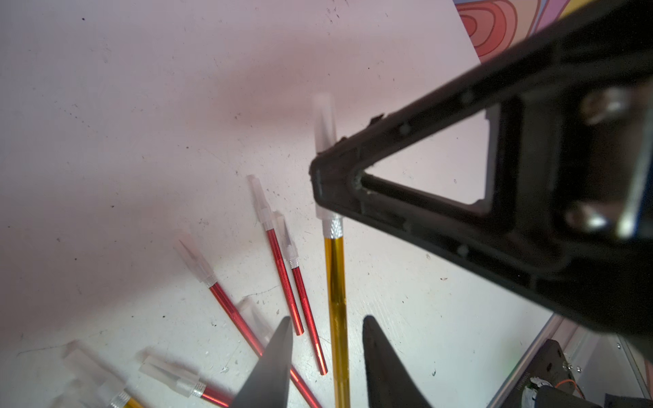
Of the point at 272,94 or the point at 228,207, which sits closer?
the point at 228,207

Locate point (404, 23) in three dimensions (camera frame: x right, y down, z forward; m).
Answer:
(0.127, -0.273, 0.375)

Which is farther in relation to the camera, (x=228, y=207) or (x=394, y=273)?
(x=394, y=273)

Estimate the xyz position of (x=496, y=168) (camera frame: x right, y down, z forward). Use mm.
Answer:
(45, -8, 61)

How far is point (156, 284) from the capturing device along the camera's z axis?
177 mm

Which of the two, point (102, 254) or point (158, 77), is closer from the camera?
point (102, 254)

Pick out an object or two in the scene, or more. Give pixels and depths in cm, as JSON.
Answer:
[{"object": "table", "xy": [141, 105], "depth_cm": 19.9}]

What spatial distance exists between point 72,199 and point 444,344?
0.380m

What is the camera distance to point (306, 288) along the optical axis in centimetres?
22.1

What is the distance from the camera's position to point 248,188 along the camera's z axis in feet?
0.722

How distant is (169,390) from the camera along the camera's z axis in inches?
6.58

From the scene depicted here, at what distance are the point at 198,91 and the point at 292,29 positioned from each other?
0.472 feet

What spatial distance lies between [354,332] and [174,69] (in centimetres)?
29.8

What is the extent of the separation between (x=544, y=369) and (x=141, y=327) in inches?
19.03

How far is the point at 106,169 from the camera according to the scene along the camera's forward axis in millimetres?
180

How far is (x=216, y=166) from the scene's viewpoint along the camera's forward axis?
0.213 metres

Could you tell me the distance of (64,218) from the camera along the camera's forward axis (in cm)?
16.4

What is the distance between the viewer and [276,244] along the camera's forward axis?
0.215 meters
